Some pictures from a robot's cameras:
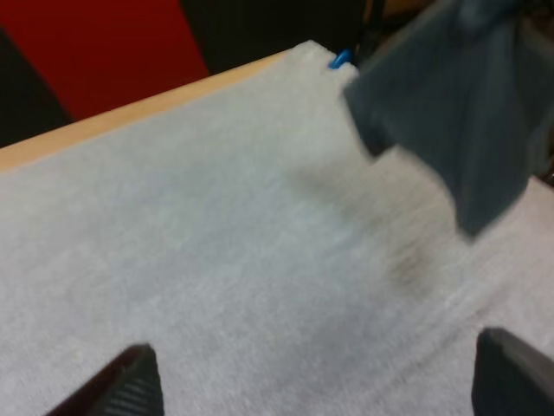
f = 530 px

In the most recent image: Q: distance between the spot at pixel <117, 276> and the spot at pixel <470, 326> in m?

0.271 metres

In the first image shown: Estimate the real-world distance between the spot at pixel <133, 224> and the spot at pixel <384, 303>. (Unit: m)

0.217 metres

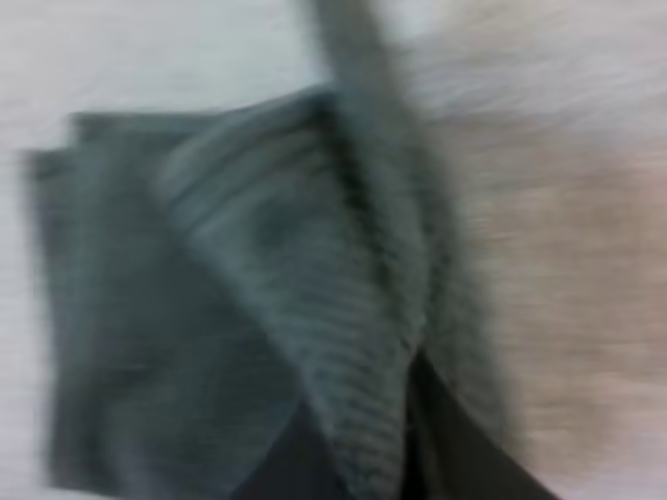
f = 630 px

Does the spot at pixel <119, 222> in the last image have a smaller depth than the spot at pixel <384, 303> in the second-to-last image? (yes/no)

yes

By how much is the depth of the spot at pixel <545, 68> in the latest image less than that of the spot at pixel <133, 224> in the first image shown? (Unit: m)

0.249 metres

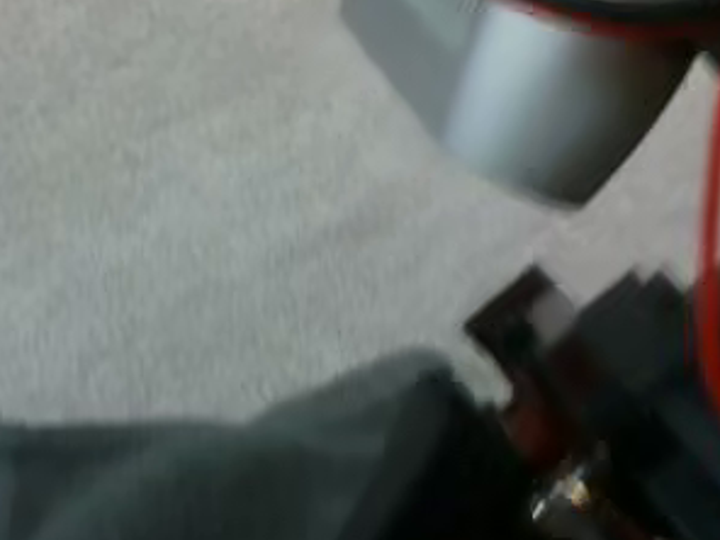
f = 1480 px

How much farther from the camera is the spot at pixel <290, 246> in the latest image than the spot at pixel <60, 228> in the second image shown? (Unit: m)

0.221 metres

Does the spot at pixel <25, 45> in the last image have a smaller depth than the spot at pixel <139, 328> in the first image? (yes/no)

no

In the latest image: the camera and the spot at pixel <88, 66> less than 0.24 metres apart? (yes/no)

no

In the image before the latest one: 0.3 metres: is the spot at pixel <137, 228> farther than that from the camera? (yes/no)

no

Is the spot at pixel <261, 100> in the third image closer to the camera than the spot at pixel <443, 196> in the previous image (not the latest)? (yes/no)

no

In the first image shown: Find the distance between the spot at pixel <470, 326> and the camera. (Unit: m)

0.396 metres

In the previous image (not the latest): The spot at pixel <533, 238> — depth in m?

0.200 metres

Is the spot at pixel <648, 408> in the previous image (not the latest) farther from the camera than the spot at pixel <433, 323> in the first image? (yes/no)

no

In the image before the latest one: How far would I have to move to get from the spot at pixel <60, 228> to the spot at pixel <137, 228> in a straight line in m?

0.029 metres

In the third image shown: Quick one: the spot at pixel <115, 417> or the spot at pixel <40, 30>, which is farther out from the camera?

the spot at pixel <40, 30>

